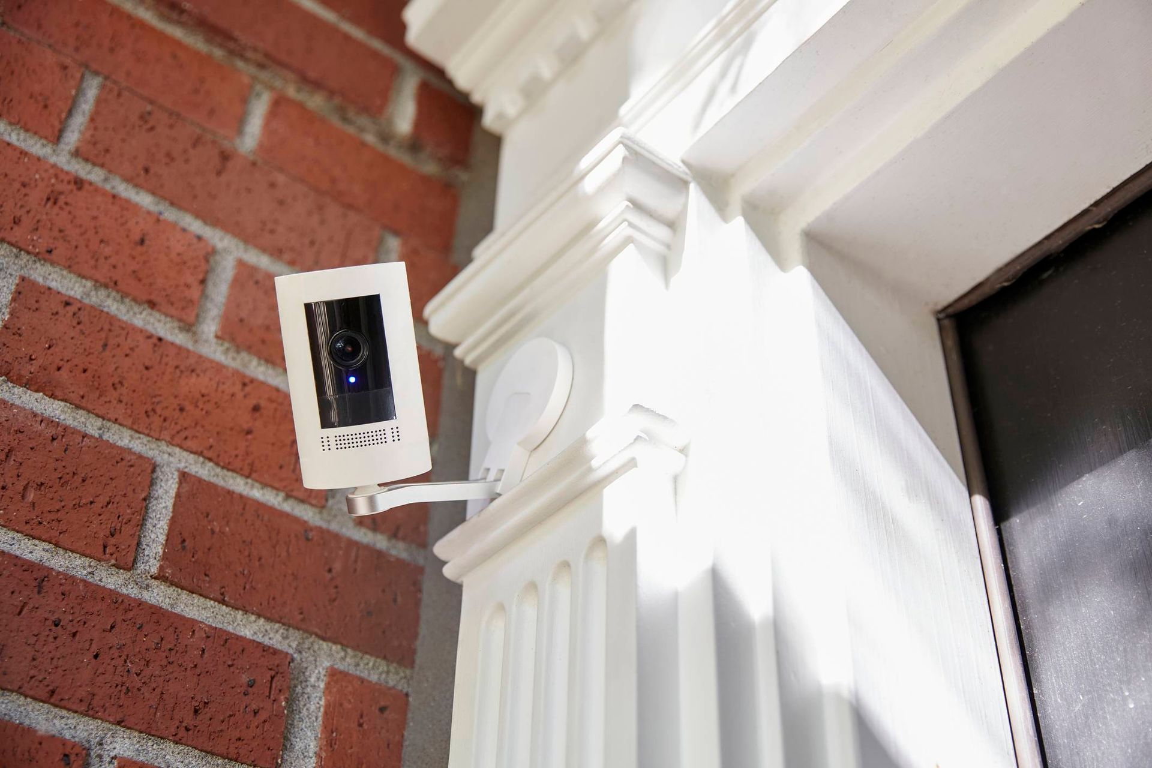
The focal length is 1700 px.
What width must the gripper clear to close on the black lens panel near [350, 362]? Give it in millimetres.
39 millimetres.
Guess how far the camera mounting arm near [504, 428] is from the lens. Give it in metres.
0.971 metres.
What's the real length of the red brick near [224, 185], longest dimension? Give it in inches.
7.8 inches.
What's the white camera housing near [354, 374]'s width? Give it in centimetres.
6.8 centimetres.
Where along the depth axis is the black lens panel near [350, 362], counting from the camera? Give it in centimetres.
88.8 centimetres.
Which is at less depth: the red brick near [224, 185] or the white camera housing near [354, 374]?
The white camera housing.
